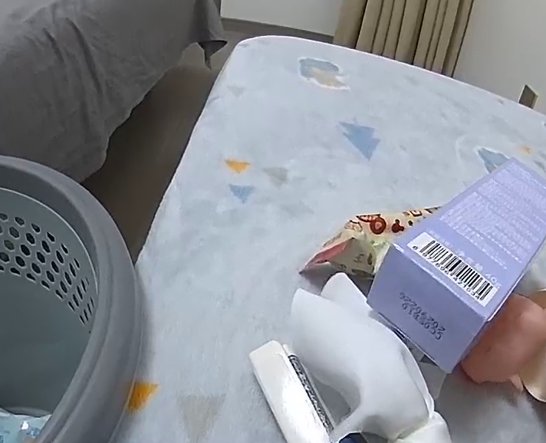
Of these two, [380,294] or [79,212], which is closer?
[380,294]

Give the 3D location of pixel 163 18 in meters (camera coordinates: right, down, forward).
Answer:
(-0.210, -0.448, 0.936)

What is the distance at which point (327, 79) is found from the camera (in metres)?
0.47

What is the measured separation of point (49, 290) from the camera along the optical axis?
27.9 centimetres

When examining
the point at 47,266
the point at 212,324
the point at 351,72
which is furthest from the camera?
the point at 351,72

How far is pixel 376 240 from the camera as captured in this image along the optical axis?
0.732 ft

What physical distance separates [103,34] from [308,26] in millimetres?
1524

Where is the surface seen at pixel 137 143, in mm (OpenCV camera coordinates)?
(-344, -211, 1191)

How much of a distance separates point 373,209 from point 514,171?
0.10m

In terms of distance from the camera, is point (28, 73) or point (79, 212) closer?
point (79, 212)

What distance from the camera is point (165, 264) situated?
0.23 metres

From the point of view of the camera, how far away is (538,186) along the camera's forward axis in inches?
9.13

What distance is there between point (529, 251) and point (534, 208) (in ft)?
0.15

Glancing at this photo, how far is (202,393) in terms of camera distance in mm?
174

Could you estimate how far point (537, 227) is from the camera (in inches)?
7.77

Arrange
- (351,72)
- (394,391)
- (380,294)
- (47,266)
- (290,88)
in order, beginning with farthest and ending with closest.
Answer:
(351,72) → (290,88) → (47,266) → (380,294) → (394,391)

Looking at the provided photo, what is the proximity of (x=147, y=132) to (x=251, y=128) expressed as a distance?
95.9cm

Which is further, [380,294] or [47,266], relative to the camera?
[47,266]

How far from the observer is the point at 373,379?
0.15 m

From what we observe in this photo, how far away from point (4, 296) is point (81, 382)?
20.0 cm

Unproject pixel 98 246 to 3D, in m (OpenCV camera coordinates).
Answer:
(-0.076, 0.010, 0.195)

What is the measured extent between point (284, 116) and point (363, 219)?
0.590 ft

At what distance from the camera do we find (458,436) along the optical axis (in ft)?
0.60
